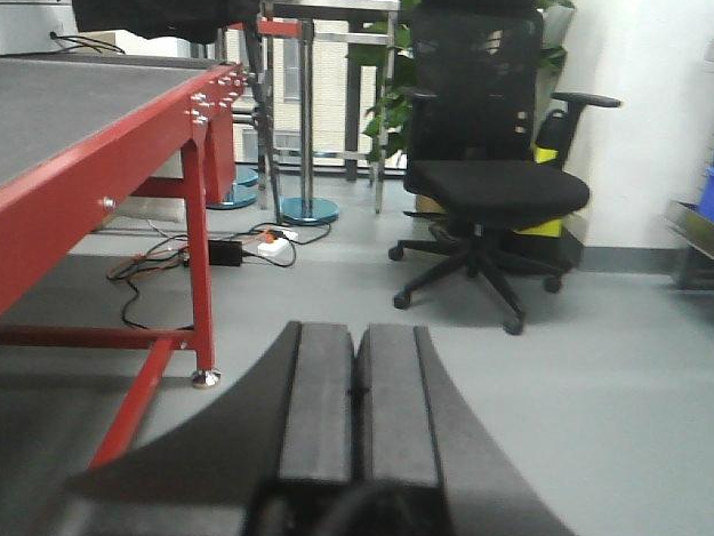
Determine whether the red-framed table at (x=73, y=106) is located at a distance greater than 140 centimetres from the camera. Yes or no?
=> No.
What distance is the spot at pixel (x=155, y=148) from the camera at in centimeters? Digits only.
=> 92.3
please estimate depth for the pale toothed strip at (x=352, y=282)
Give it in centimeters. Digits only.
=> No pale toothed strip in view.
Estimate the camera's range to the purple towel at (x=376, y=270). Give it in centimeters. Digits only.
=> Not in view.
